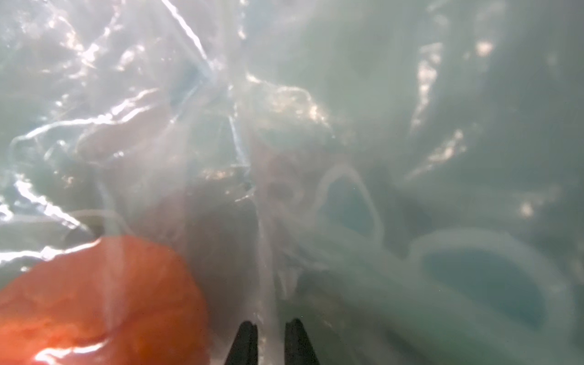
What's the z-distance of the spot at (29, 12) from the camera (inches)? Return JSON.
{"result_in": 4.5}

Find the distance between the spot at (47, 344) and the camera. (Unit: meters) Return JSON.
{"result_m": 0.080}

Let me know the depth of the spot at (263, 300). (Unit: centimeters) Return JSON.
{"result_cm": 11.2}

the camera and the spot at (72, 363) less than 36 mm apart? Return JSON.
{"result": false}

